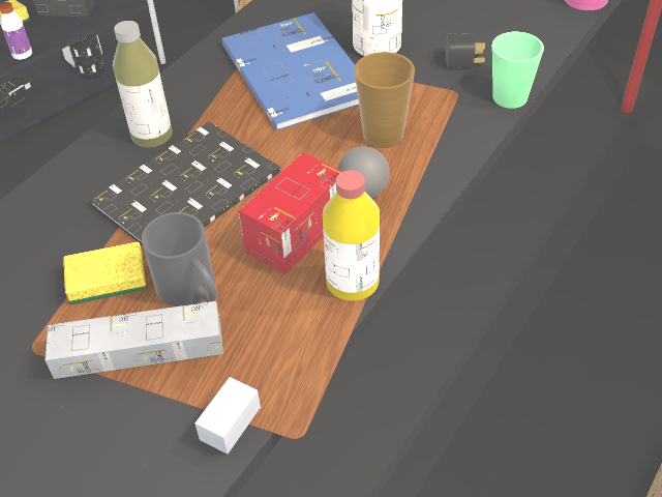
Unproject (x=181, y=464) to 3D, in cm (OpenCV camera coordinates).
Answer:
(-15.0, 21.7, 87.9)

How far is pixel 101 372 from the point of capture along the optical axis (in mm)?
955

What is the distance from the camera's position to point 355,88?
1.253 metres

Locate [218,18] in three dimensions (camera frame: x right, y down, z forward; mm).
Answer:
(-322, -661, 2510)

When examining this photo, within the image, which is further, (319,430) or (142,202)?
(319,430)

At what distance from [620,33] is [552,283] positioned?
939 mm

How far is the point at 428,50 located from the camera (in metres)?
1.332

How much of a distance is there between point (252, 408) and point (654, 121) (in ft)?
5.235

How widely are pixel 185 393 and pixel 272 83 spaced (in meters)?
0.522

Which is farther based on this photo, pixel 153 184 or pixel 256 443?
pixel 153 184

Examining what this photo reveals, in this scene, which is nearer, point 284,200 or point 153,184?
point 284,200

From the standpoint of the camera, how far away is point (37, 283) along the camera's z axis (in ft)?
3.430

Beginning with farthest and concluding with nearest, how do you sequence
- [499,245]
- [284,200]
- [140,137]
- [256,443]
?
[499,245] > [140,137] > [284,200] > [256,443]

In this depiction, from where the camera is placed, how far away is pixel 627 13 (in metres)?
2.457

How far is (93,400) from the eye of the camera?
0.933 meters

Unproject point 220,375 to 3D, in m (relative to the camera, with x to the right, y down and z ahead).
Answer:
(-0.119, 0.137, 0.947)

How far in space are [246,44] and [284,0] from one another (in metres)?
0.150

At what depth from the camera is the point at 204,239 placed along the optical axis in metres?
0.972

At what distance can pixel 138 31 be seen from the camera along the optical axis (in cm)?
109.4

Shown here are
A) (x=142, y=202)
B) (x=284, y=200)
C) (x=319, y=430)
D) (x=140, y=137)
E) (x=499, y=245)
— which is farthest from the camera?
(x=499, y=245)

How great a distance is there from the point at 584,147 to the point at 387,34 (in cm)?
96.4

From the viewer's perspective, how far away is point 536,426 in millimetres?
1594

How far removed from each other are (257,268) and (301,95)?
0.316 metres
